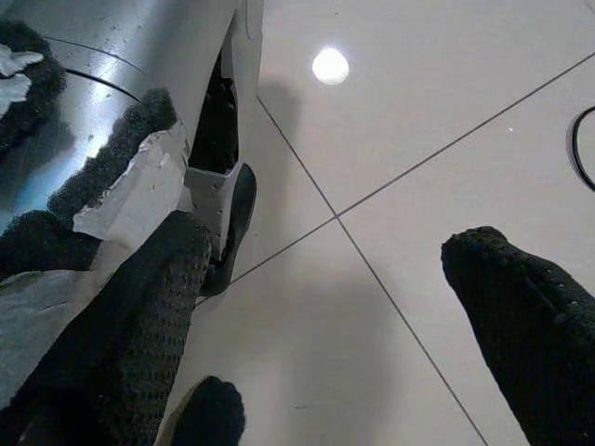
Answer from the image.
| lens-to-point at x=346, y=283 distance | 22 inches |
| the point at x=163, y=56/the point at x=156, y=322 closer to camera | the point at x=156, y=322 |
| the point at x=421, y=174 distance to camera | 23 inches |
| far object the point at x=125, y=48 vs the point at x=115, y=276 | the point at x=125, y=48 |
